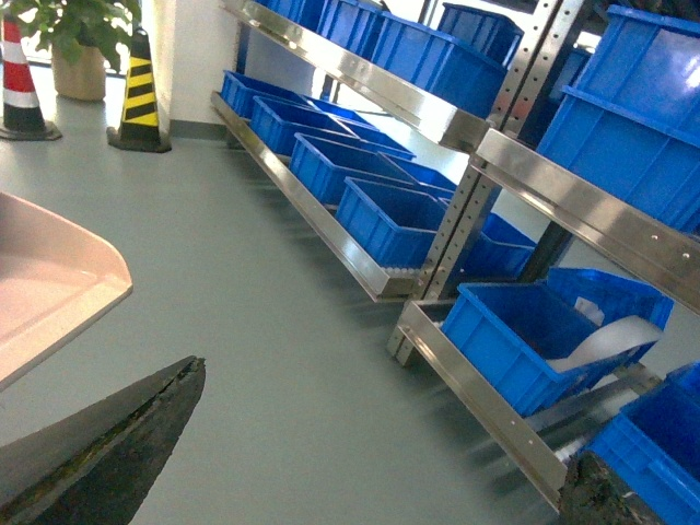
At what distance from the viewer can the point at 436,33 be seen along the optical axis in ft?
3.841

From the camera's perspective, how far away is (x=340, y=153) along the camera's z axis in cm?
203.4

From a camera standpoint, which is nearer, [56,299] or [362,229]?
[56,299]

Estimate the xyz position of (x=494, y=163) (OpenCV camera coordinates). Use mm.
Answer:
(329, -259, 1057)

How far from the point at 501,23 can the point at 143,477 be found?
1.872 m

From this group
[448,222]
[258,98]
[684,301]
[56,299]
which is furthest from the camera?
[258,98]

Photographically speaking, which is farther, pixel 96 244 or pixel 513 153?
pixel 513 153

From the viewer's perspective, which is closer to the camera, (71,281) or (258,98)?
(71,281)

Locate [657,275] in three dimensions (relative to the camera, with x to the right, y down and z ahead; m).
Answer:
(0.549, 0.009, 0.799)

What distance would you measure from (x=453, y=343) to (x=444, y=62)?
767 mm

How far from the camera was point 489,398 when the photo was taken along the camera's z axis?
1.114 m

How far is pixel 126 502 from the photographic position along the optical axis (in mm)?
80

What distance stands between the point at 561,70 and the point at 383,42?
55.9 centimetres

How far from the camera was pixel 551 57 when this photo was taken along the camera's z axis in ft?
3.429

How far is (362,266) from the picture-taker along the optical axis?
4.967 ft

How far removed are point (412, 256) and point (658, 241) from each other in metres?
0.826

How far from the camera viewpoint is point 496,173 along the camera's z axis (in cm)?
106.9

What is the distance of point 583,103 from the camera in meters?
0.906

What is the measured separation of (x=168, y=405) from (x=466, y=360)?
1158 mm

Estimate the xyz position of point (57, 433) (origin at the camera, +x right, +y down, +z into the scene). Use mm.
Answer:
(-51, 28, 74)

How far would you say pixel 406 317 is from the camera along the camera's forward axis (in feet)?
4.455

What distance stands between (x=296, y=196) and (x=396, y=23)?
0.784 metres

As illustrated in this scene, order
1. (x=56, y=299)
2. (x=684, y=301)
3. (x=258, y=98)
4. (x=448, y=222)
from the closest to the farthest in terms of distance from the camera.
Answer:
(x=56, y=299), (x=684, y=301), (x=448, y=222), (x=258, y=98)
